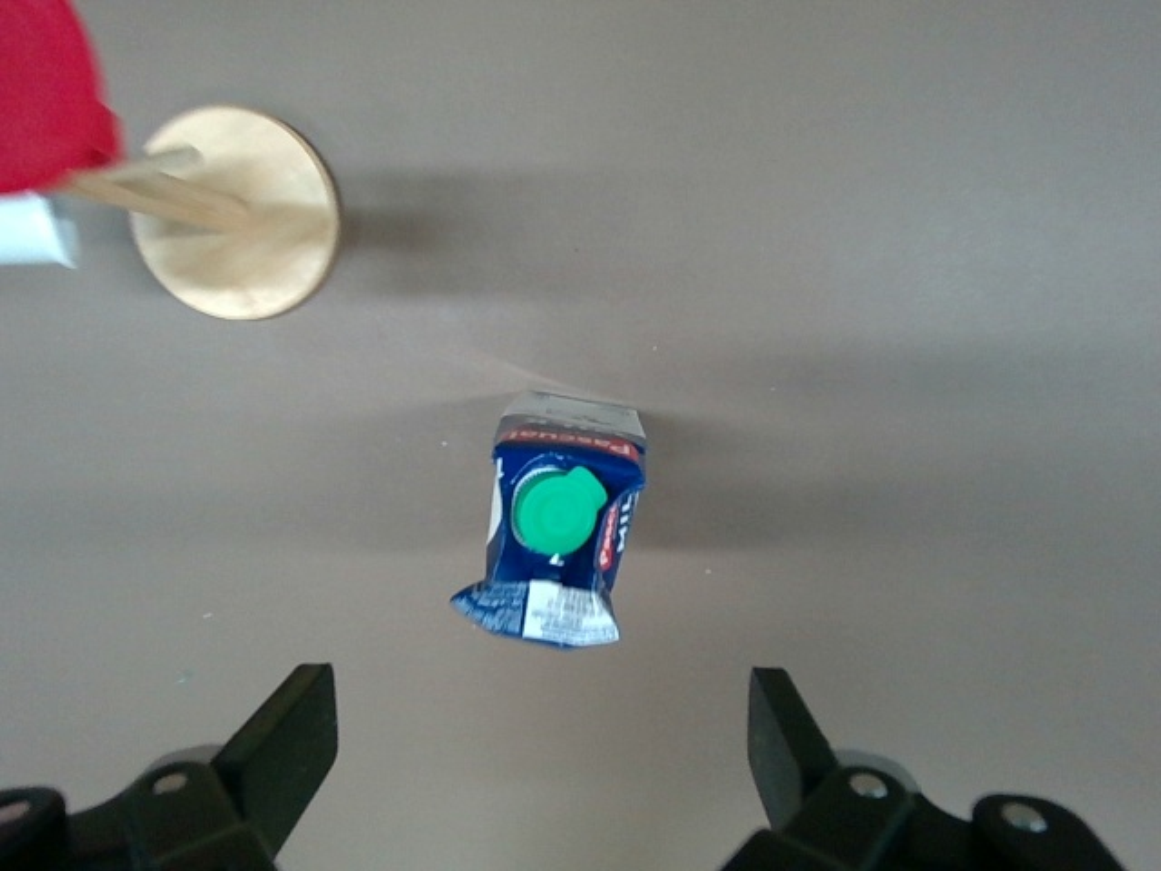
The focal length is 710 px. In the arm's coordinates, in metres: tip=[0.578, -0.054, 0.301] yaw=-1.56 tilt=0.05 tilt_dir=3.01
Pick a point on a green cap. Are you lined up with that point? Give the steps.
Green cap: at (554, 512)
Where the gripper would land: (561, 566)
Gap right in the image ≈ -0.002 m
Gap up in the image ≈ 0.022 m
Image right, in the arm's axes = (cos(yaw), sin(yaw)) = (cos(-1.56), sin(-1.56)) = (0.011, -1.000)
Image up, in the arm's axes = (-sin(yaw), cos(yaw)) = (1.000, 0.011)
Move = gap right * image right + gap up * image up = -0.002 * (0.011, -1.000) + 0.022 * (1.000, 0.011) = (0.022, 0.002) m
New position = tip + move = (0.578, -0.054) + (0.022, 0.002) = (0.600, -0.052) m
Length of the move = sqrt(0.022^2 + 0.002^2) = 0.022 m
Lined up (within 0.02 m)? 0.022 >= 0.02, so no
